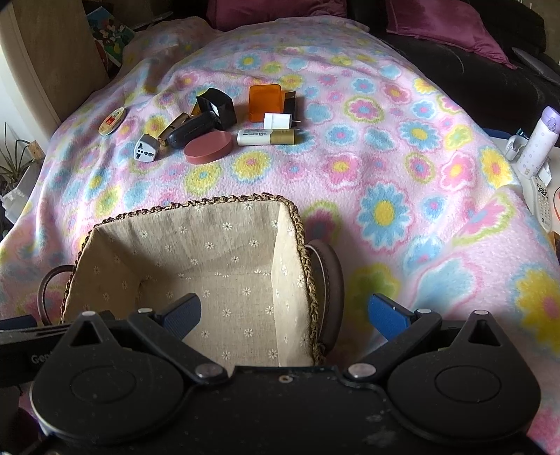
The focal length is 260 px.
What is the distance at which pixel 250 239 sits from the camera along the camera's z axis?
25.7cm

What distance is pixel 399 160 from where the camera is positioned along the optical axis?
0.311 meters

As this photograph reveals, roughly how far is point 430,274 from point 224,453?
0.181 meters

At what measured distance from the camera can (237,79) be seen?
0.452 m

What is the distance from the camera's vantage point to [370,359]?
0.061 metres

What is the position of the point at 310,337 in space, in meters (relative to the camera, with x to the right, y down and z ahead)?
(0.015, 0.070, 0.163)

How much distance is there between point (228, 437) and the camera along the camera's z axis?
3.7cm

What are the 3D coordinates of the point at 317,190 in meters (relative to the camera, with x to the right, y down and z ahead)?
(0.034, -0.046, 0.290)

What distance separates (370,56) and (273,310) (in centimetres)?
58.9

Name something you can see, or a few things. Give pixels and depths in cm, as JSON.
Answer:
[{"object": "blanket", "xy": [385, 174], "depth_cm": 29.9}]

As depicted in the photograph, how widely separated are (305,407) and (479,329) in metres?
0.071

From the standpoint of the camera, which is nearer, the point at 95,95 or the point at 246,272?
the point at 246,272

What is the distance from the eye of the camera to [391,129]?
0.355 m

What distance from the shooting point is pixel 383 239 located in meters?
0.262

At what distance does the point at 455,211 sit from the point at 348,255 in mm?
122

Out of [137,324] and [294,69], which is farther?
[294,69]

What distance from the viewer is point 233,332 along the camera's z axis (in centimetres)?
25.0

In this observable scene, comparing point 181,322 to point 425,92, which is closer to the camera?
point 181,322
